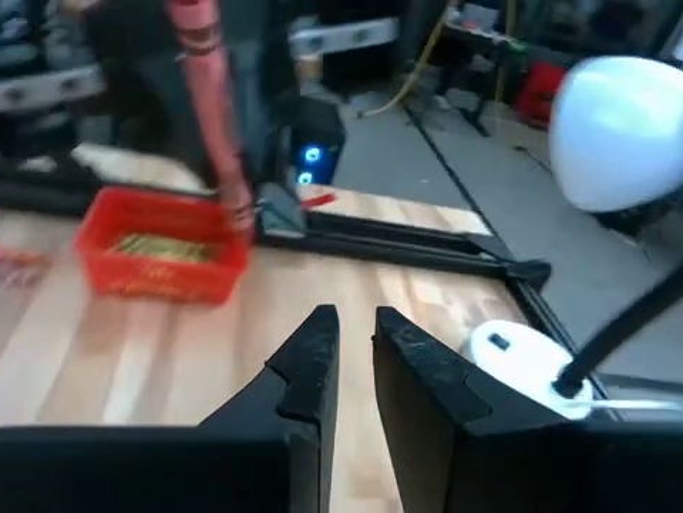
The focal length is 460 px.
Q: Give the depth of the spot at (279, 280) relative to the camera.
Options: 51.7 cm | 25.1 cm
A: 51.7 cm
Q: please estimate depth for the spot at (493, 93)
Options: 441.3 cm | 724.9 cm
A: 441.3 cm
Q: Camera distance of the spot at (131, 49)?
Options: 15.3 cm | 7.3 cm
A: 15.3 cm
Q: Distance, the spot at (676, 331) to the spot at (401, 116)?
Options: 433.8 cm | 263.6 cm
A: 263.6 cm
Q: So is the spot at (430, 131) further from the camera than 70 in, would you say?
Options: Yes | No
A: Yes
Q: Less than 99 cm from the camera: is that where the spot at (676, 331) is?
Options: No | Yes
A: No
